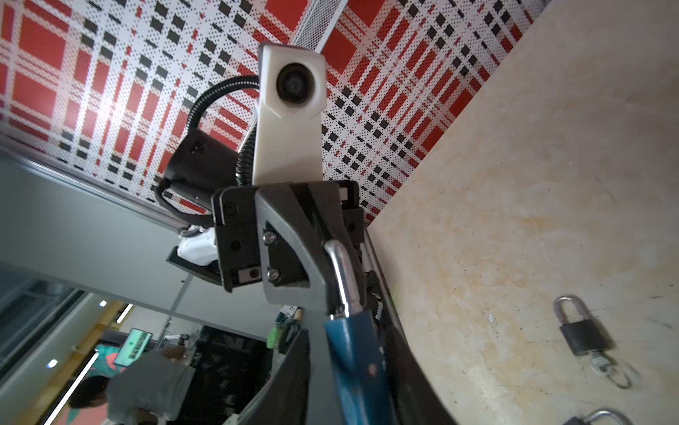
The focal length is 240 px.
If the camera may only move in a straight line, which of the silver bar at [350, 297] or the black padlock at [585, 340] is the shorter trip to bump?
a: the black padlock
b: the silver bar

b

Sliding the black padlock away from the silver bar? Push it right or left, as the camera sees it?
a: right
b: left

a

Adding atmospheric haze in post, where far objects fade toward gray, which of the black padlock or the silver bar would fade more toward gray?
a: the black padlock
b: the silver bar

a

From the camera's view, is it false that the black padlock is to the left of the gripper?
a: yes
b: no

a

